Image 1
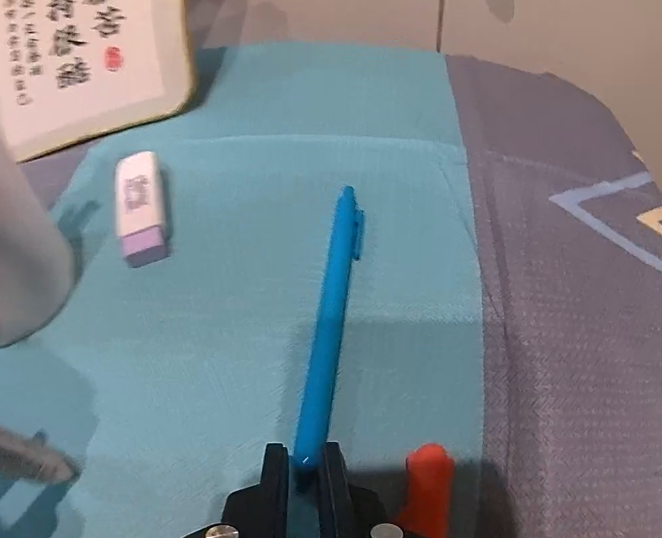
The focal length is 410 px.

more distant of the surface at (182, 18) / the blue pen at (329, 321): the surface at (182, 18)
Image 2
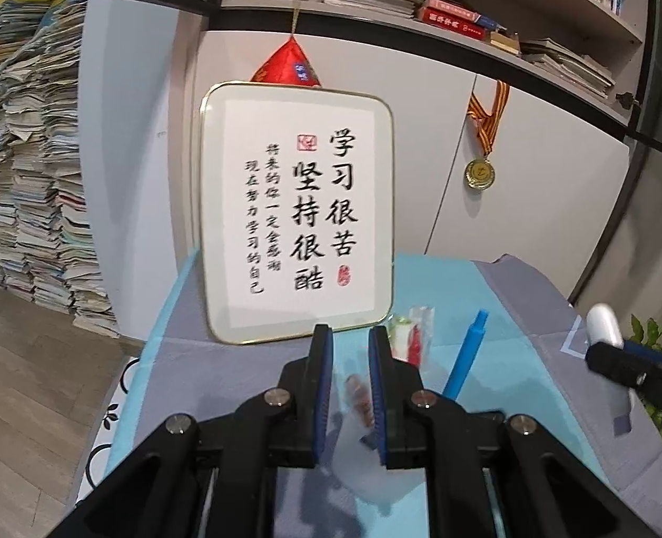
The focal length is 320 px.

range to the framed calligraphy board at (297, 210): 29.2 cm
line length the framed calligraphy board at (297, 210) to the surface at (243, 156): 6.9 cm
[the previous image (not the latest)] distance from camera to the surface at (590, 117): 28.5 cm
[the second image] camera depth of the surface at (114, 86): 41.9 cm
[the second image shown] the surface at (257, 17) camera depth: 44.2 cm
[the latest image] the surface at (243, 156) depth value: 26.5 cm
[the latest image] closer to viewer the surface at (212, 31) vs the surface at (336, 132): the surface at (336, 132)
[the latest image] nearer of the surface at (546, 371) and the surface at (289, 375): the surface at (289, 375)
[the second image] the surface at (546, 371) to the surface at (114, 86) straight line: 79.9 cm
